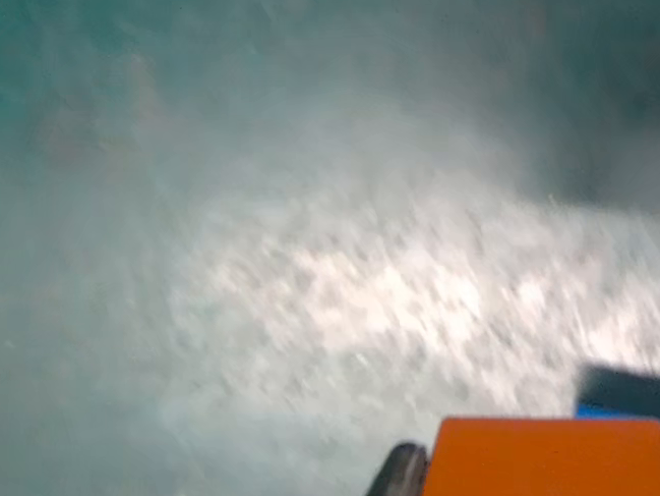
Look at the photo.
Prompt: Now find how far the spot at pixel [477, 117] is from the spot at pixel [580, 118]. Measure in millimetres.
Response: It comes to 23 millimetres.

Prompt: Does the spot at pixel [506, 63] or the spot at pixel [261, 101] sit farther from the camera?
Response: The spot at pixel [261, 101] is deeper.

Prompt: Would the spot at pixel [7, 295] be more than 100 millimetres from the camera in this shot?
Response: yes

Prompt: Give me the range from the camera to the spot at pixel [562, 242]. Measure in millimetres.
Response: Somewhere near 152 millimetres.

